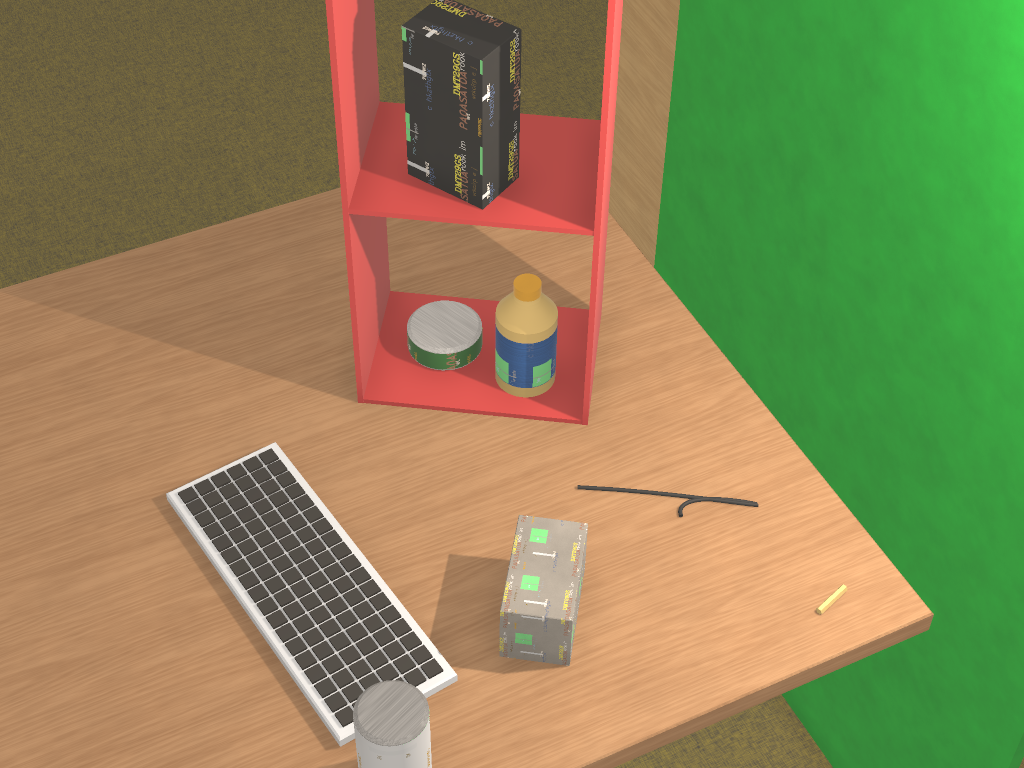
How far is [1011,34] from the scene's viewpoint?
1.614m

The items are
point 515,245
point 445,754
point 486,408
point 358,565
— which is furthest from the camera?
point 515,245

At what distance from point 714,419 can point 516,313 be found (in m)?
0.254

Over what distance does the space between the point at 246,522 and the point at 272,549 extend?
4.8 centimetres

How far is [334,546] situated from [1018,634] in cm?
80.4

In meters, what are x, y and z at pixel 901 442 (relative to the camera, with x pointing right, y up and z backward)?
(0.471, -0.071, -2.040)

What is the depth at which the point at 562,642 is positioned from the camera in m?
1.610

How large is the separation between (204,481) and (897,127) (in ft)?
2.745

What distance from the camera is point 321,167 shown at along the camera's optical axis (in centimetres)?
347.3

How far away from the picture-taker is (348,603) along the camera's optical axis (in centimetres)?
166.7

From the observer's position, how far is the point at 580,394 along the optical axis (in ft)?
6.161

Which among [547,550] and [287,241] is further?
[287,241]

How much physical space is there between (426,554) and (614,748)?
0.955ft

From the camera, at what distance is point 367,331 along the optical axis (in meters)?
1.854

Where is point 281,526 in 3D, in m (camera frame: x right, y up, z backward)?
(-0.236, -0.146, -1.730)

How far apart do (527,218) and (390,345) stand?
12.94 inches

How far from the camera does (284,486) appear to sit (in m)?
1.768

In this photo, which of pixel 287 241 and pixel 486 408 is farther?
pixel 287 241

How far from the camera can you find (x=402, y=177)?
5.589 ft

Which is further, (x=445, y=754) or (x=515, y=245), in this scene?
(x=515, y=245)

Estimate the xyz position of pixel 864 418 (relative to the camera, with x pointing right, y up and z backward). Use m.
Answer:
(0.439, -0.043, -2.103)

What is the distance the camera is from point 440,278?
6.608ft

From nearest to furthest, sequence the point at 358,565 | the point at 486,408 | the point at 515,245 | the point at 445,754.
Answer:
the point at 445,754, the point at 358,565, the point at 486,408, the point at 515,245
